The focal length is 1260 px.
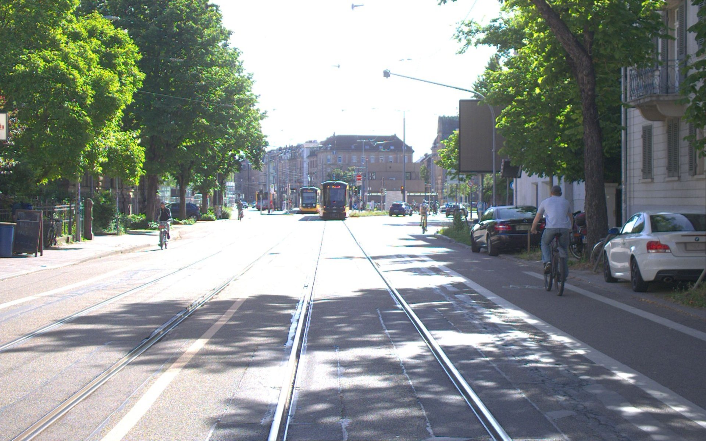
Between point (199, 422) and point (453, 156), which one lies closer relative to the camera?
point (199, 422)

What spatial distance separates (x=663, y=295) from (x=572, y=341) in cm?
662

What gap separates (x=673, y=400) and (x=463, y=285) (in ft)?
42.5

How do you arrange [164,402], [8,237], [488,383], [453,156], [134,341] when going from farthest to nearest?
1. [453,156]
2. [8,237]
3. [134,341]
4. [488,383]
5. [164,402]

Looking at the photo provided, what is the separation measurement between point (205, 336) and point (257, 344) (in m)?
0.95

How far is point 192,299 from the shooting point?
19.5m

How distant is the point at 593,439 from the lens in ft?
26.6

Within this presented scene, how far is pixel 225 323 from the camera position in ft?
51.1

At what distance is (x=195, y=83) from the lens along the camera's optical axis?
229 feet

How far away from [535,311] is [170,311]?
514cm

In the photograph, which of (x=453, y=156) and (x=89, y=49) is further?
(x=453, y=156)

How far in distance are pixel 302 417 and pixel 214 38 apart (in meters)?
61.7

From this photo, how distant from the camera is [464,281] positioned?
23961 mm

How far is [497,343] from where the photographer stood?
1360cm

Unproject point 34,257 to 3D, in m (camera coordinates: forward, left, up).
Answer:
(36.24, 9.10, -1.18)

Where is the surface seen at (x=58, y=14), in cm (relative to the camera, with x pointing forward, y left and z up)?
(4381, 1017, 695)

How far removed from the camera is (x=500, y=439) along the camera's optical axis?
27.6 ft

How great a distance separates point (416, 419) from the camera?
8.83 meters

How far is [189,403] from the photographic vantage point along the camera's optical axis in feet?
31.1

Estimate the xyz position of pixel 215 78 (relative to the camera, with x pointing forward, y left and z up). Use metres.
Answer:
(69.72, 7.49, 7.57)

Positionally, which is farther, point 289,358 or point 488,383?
point 289,358

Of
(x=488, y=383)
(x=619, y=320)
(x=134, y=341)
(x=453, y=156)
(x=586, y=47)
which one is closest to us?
(x=488, y=383)

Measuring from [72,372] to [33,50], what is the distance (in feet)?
107
